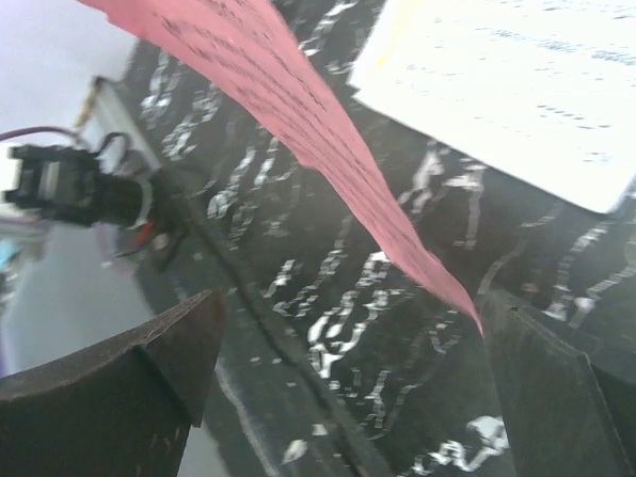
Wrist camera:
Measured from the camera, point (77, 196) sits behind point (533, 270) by 0.24 metres.
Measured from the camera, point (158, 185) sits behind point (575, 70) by 0.34 metres.
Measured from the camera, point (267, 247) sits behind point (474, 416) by 0.16 metres.
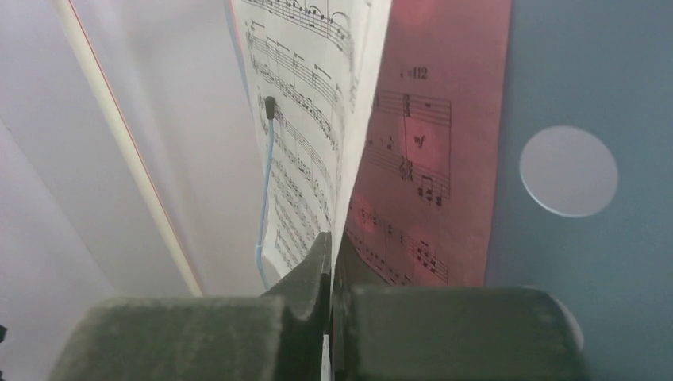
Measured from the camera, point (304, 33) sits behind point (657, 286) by 0.06 metres.
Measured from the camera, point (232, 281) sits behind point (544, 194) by 0.66 metres.
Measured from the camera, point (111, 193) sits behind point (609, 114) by 0.66 metres.
